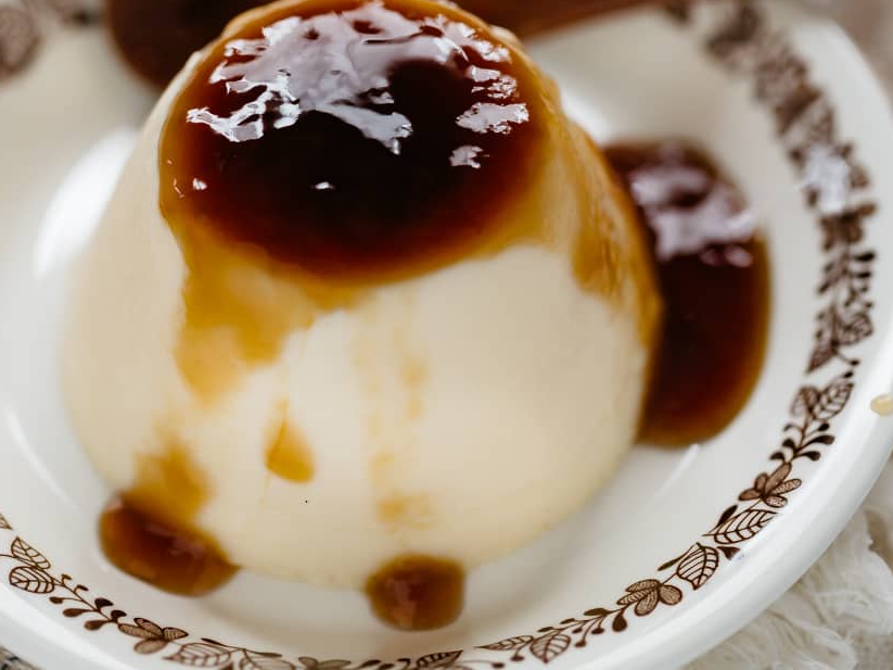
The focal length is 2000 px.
Which one is more in the foreground, the dessert or the pooled sauce on plate at 698,287?
1: the pooled sauce on plate
2: the dessert
Answer: 2
What's the depth of the caramel sauce at 343,164 in this frame?
1: 233 millimetres
2: 399 millimetres
Answer: 1
Camera distance of the spot at pixel 742,338?
1: 121 millimetres
2: 180 millimetres
3: 396 millimetres
4: 267 millimetres
Answer: 4
